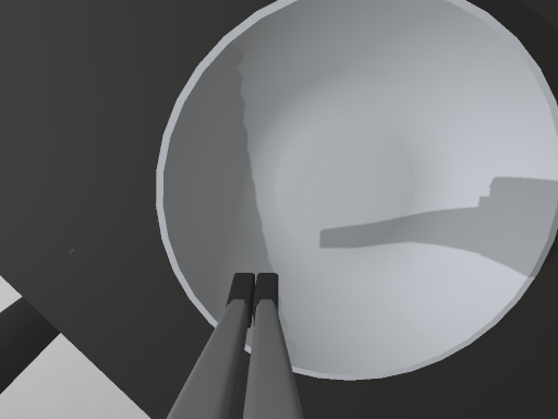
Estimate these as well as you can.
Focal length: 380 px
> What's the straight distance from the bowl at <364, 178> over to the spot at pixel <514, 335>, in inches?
5.4 inches.
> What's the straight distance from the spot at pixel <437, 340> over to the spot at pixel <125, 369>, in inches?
7.1 inches.
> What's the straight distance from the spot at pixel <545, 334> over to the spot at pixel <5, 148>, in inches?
12.6 inches.
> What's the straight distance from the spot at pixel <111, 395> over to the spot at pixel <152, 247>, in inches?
45.3 inches.
